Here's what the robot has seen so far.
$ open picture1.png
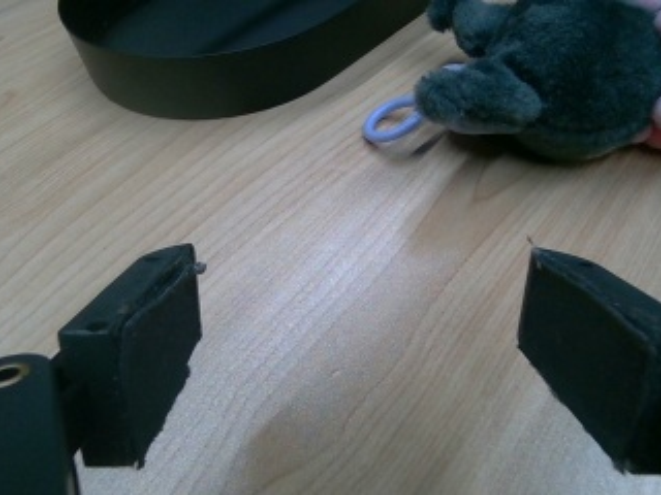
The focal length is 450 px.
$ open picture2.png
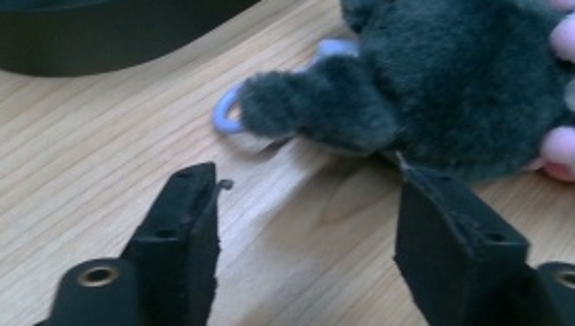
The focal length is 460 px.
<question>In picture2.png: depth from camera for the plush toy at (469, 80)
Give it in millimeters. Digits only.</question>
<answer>115</answer>
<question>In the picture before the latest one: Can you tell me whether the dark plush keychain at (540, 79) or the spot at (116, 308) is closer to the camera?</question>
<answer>spot at (116, 308)</answer>
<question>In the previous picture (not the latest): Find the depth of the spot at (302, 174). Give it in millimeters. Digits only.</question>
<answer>180</answer>
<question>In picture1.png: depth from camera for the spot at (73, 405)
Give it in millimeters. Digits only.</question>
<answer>63</answer>
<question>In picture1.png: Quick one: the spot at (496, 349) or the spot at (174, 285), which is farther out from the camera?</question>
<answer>spot at (496, 349)</answer>
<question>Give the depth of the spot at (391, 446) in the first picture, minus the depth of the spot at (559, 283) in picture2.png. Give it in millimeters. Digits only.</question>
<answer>53</answer>
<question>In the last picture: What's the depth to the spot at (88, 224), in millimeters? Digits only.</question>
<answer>139</answer>
